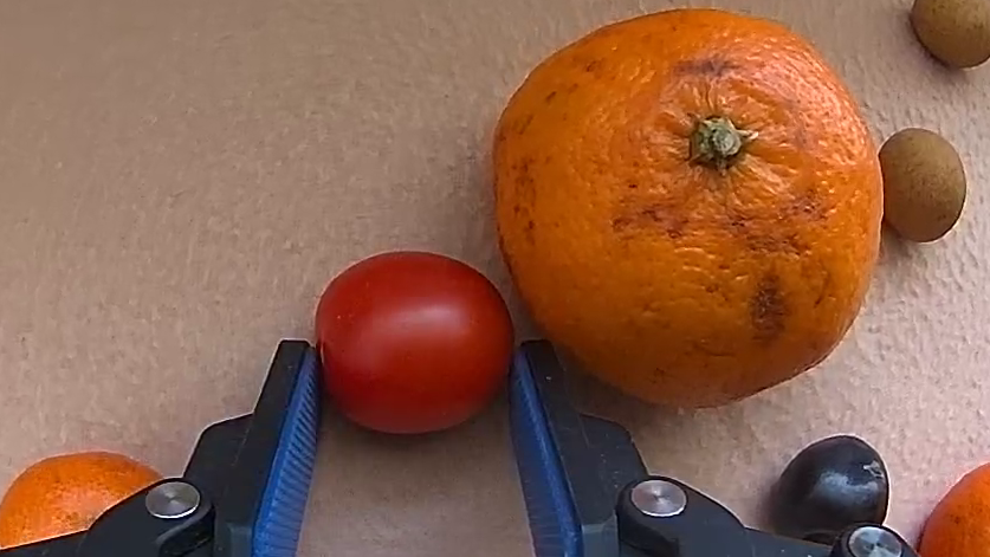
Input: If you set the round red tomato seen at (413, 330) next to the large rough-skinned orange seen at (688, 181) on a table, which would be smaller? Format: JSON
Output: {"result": "round red tomato"}
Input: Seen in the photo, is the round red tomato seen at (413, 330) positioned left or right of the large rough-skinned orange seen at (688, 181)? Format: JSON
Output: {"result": "left"}
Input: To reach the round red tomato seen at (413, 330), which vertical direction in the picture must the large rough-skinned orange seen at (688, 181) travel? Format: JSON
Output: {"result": "down"}
